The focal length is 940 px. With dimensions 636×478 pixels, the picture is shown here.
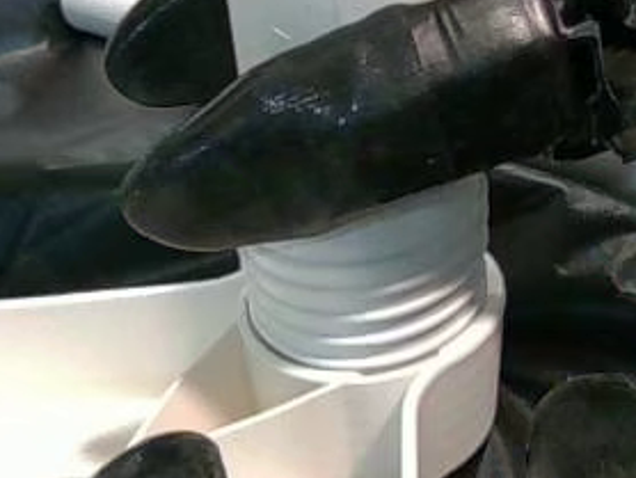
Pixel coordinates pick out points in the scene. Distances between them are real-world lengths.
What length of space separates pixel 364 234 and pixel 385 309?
0.017 metres

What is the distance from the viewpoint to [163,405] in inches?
6.83

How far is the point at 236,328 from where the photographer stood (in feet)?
0.617

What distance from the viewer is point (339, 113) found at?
0.133 meters

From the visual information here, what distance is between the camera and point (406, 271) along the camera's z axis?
6.33 inches

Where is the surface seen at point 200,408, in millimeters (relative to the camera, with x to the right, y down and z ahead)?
(-23, 33, 180)

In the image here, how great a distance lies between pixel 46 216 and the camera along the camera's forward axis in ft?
0.818

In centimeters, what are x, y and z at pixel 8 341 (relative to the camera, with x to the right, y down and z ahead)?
(-6.7, 2.3, 20.1)

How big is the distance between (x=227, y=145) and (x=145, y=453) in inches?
2.19

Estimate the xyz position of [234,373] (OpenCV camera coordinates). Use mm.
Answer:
(-16, 27, 186)

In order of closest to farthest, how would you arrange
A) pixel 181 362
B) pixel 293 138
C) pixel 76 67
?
pixel 293 138 < pixel 181 362 < pixel 76 67

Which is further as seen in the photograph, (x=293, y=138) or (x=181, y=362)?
(x=181, y=362)

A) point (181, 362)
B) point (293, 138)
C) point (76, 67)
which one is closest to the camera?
point (293, 138)

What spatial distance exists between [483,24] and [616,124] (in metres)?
0.029

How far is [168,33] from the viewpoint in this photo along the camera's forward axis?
0.203 meters

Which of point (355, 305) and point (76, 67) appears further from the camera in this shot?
point (76, 67)

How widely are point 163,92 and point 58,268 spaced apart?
0.066 metres

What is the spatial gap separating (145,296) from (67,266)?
6.3 cm

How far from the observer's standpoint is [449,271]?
165 mm

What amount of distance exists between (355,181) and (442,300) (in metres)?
0.041

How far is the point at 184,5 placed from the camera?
0.650 ft

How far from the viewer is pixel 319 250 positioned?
15.7cm
